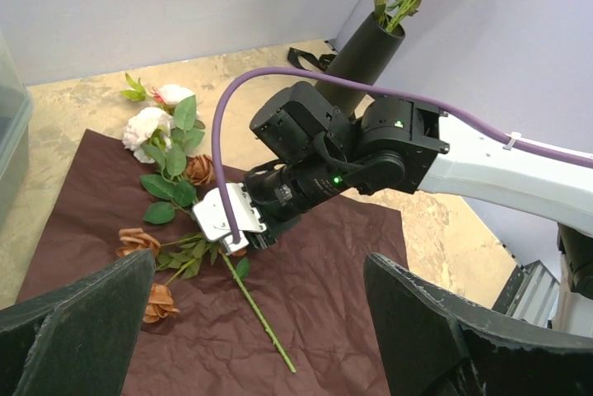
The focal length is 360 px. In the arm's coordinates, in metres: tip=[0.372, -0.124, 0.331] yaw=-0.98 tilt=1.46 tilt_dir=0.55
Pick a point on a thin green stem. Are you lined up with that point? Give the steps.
Thin green stem: at (240, 284)
Where the gripper would land if lowered straight down: (159, 375)
Gap right in the image ~ 0.085 m
Gap up in the image ~ 0.115 m
Image right, in the arm's axes = (cos(yaw), sin(yaw)) = (cos(-0.98), sin(-0.98)) = (0.557, -0.830)
Image up, in the arm's axes = (-sin(yaw), cos(yaw)) = (0.830, 0.557)
Move = gap right * image right + gap up * image up = 0.085 * (0.557, -0.830) + 0.115 * (0.830, 0.557) = (0.143, -0.006) m
New position = tip + move = (0.372, -0.124) + (0.143, -0.006) = (0.515, -0.130) m
Length of the move = sqrt(0.143**2 + (-0.006)**2) = 0.143 m
Lined up (within 0.02 m)? 0.143 >= 0.02, so no
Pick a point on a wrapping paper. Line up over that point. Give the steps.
Wrapping paper: at (206, 354)
Where the gripper would land if lowered straight down: (159, 375)
Gap right in the image ~ 0.050 m
Gap up in the image ~ 0.026 m
Image right, in the arm's axes = (cos(yaw), sin(yaw)) = (cos(-0.98), sin(-0.98)) = (0.557, -0.830)
Image up, in the arm's axes = (-sin(yaw), cos(yaw)) = (0.830, 0.557)
Move = gap right * image right + gap up * image up = 0.050 * (0.557, -0.830) + 0.026 * (0.830, 0.557) = (0.049, -0.027) m
New position = tip + move = (0.372, -0.124) + (0.049, -0.027) = (0.421, -0.151) m
Length of the move = sqrt(0.049**2 + (-0.027)**2) = 0.056 m
Lined up already (within 0.02 m)? 0.056 >= 0.02, so no
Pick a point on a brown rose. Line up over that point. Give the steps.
Brown rose: at (199, 167)
Where the gripper would land if lowered straight down: (159, 375)
Gap right in the image ~ -0.001 m
Gap up in the image ~ 0.249 m
Image right, in the arm's axes = (cos(yaw), sin(yaw)) = (cos(-0.98), sin(-0.98)) = (0.557, -0.830)
Image up, in the arm's axes = (-sin(yaw), cos(yaw)) = (0.830, 0.557)
Move = gap right * image right + gap up * image up = -0.001 * (0.557, -0.830) + 0.249 * (0.830, 0.557) = (0.206, 0.140) m
New position = tip + move = (0.372, -0.124) + (0.206, 0.140) = (0.578, 0.016) m
Length of the move = sqrt(0.206**2 + 0.140**2) = 0.249 m
Lined up already (within 0.02 m)? 0.249 >= 0.02, so no
